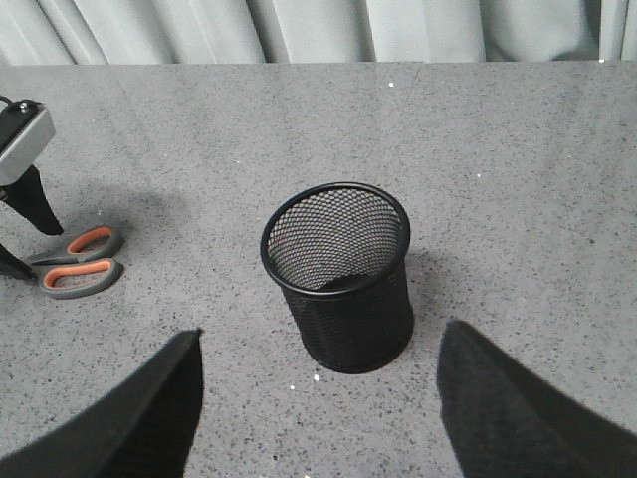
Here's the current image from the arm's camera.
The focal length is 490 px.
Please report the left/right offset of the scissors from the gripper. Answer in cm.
left by 22.4 cm
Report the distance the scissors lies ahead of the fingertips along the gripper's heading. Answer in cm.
approximately 31.6 cm
